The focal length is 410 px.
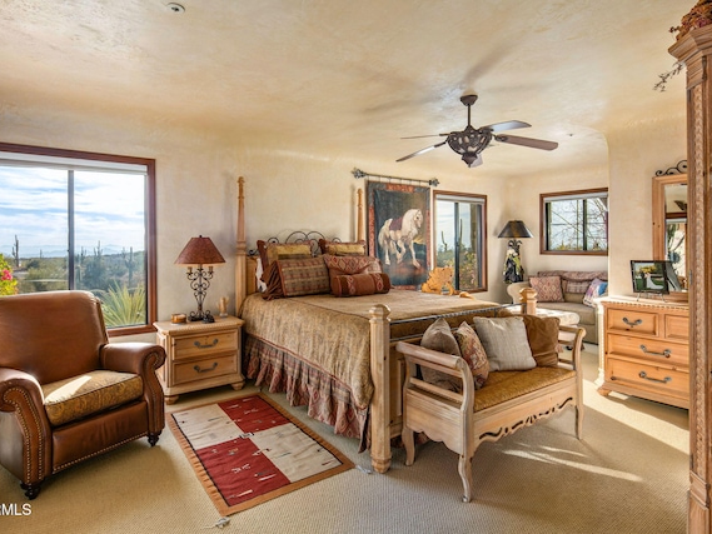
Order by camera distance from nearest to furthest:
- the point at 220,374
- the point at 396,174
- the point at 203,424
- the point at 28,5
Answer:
the point at 28,5, the point at 203,424, the point at 220,374, the point at 396,174

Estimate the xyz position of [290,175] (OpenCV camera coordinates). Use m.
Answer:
(-0.76, -1.06, 4.73)

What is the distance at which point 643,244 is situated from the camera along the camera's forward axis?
12.9 feet

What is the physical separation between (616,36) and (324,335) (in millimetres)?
2527

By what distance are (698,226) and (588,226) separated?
5446 mm

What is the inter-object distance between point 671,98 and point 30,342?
16.6 ft

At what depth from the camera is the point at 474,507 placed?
84.1 inches

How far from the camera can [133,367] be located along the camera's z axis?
2703 millimetres

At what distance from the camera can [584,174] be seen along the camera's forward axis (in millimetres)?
6233

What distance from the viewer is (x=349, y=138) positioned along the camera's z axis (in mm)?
4317

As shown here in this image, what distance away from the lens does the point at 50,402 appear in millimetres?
2232

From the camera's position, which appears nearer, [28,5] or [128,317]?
[28,5]

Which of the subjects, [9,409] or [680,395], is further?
[680,395]

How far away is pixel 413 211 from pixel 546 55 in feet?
10.8

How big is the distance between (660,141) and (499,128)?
6.49 ft

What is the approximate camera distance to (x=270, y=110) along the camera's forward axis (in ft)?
11.3

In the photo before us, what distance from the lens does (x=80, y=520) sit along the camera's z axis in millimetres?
1992

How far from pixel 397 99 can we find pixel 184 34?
1646 millimetres

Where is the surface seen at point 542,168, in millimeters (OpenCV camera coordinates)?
(2764, -1469, 6194)

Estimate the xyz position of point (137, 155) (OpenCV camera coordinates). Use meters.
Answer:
(-2.08, -1.06, 3.81)

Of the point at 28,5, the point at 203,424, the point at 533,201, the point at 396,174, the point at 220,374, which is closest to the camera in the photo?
the point at 28,5

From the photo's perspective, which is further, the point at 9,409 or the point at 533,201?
the point at 533,201

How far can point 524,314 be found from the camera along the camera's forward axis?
326cm
